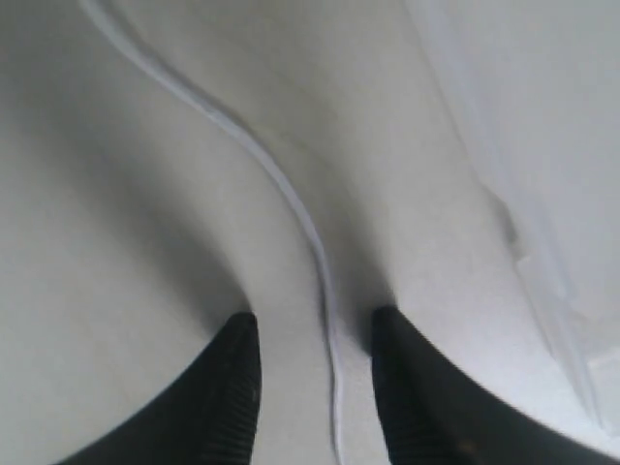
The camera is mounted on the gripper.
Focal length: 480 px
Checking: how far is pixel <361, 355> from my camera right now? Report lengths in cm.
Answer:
I'd say 12.7 cm.
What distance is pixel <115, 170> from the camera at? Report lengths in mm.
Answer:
Estimated at 106 mm.
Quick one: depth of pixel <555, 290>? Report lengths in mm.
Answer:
121 mm or so.
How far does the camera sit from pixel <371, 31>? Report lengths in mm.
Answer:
94 mm or so.
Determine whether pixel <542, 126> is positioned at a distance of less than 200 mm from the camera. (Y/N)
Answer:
Y
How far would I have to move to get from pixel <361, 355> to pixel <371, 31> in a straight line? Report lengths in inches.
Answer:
3.2 in or so.
